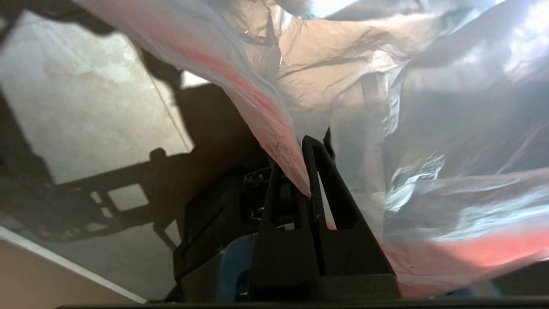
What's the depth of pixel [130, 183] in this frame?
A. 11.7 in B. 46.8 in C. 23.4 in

C.

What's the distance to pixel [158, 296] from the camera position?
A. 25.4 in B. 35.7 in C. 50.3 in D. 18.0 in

B.

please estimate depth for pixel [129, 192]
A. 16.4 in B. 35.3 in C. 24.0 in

C.

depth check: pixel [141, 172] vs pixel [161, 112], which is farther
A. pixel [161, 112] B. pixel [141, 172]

B.

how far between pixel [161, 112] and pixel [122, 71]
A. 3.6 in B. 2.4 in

A.

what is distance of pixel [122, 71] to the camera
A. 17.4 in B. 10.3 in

A.

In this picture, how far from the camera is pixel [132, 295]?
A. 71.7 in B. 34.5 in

B.

